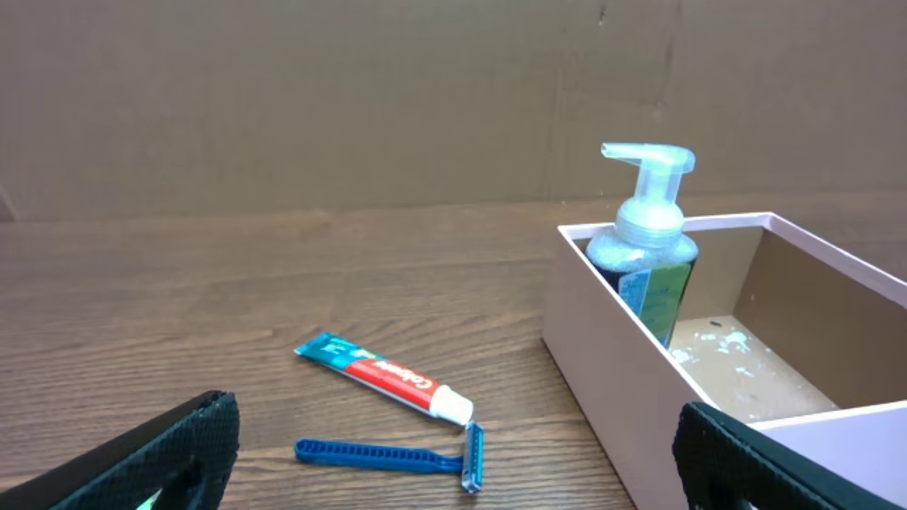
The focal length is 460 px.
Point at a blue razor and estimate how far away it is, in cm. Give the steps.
Location: (316, 452)
Endpoints: (295, 451), (482, 457)
Span in pixels = sqrt((482 - 295)^2 + (457 - 451)^2) = 187 px
Physical span ≈ 11.2 cm
Depth = focal length * physical span / span in pixels = 460 * 11.2 / 187 = 27.6 cm
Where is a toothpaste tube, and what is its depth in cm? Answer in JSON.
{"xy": [332, 352], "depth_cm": 34.7}
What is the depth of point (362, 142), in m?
0.569
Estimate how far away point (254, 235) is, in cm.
53.7
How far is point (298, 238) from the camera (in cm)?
53.2
